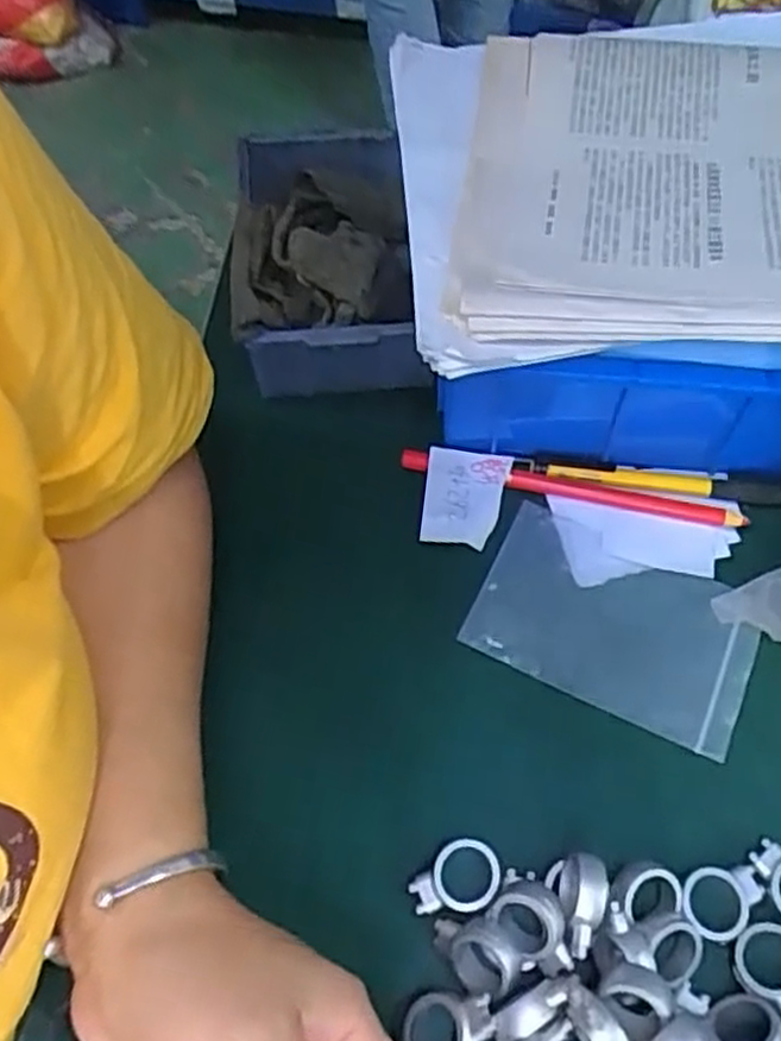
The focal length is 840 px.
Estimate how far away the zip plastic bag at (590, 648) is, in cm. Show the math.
Opposite edges: (489, 569), (747, 686)
True size parallel to the image plane ≈ 12.9 cm
Apparent size = √((747 - 489)² + (686 - 569)²) = 283 px
Distance from the camera = focal length × true size / apparent size = 840 × 12.9 / 283 = 38.3 cm
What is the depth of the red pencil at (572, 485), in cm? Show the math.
Opposite edges: (401, 456), (748, 522)
True size parallel to the image plane ≈ 17.5 cm
Apparent size = √((748 - 401)² + (522 - 456)²) = 353 px
Distance from the camera = focal length × true size / apparent size = 840 × 17.5 / 353 = 41.6 cm
